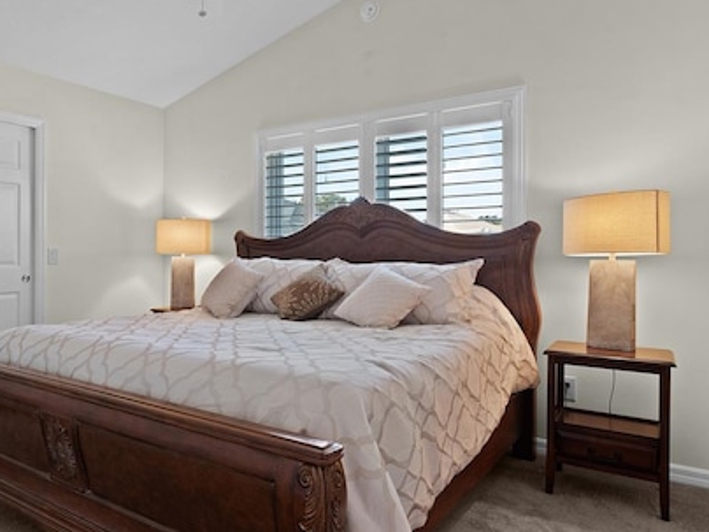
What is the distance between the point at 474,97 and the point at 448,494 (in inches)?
95.7

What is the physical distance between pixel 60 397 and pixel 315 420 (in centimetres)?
103

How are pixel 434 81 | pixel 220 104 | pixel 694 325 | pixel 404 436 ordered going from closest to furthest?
pixel 404 436, pixel 694 325, pixel 434 81, pixel 220 104

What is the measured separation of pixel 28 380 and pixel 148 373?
1.80ft

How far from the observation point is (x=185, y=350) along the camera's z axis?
1.98 m

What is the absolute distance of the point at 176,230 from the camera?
14.7 ft

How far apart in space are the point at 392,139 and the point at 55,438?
2.83 meters

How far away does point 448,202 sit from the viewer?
3.72m

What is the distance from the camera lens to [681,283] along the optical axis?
3.09 m

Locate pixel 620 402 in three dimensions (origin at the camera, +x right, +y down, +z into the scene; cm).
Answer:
(142, 74, 324)

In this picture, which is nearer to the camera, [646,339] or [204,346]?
[204,346]

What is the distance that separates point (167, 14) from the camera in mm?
3756

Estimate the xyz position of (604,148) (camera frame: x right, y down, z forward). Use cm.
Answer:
(135, -64, 326)

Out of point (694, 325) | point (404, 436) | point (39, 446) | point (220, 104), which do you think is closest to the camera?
point (404, 436)

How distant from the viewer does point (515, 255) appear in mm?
3371

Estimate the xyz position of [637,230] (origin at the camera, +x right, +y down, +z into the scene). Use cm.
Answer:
(127, -16, 273)

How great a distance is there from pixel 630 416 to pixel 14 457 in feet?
9.78

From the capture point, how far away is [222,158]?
15.5 ft

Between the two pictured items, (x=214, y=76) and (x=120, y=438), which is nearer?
(x=120, y=438)

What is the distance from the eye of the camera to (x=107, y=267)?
4581 millimetres

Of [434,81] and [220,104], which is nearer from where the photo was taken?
[434,81]

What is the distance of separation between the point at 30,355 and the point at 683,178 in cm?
325

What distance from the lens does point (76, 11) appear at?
3.47m
